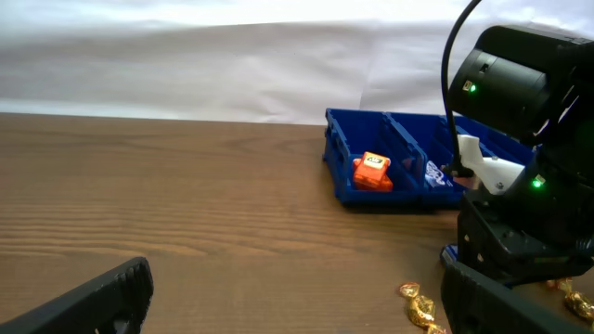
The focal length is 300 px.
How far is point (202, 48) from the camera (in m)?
0.544
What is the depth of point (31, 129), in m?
0.522
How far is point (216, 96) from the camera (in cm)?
59.1
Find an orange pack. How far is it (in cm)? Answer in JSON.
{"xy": [369, 177], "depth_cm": 39.5}
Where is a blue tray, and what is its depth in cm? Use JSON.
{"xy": [406, 137], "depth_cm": 41.0}
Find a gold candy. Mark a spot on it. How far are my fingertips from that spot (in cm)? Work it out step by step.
Where the fingertips would meet: pixel (291, 279), depth ≈ 9.6 cm
Gold candy: pixel (421, 305), depth ≈ 27.4 cm
Ahead = object depth − fingertip depth = 27.4 − 9.6 = 17.8 cm
Right of the fingertips ≈ 12.0 cm
Down from the fingertips ≈ 9.1 cm
Total distance = √(ahead² + right² + down²) = √(17.8² + 12.0² + 9.1²) = 23.3 cm
